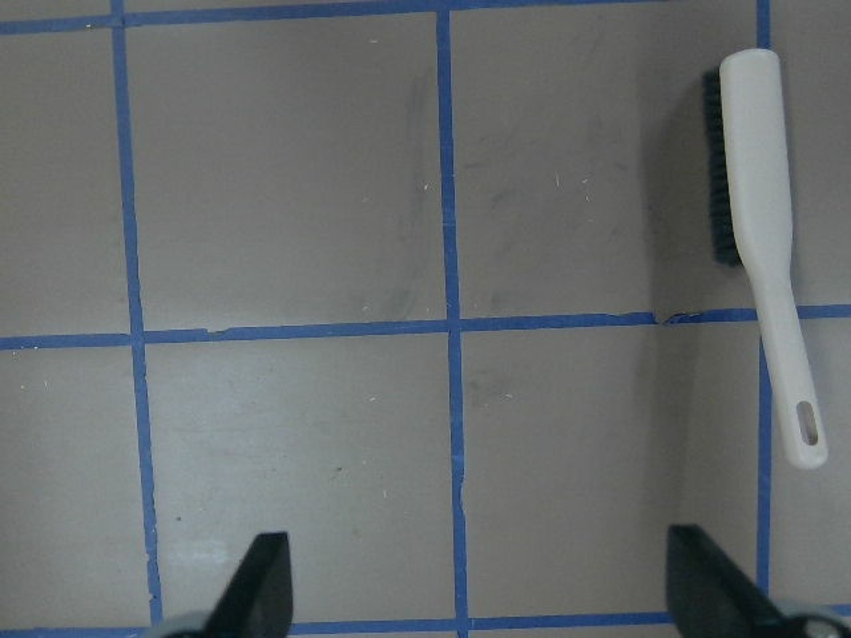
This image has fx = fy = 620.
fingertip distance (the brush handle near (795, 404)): 13 inches
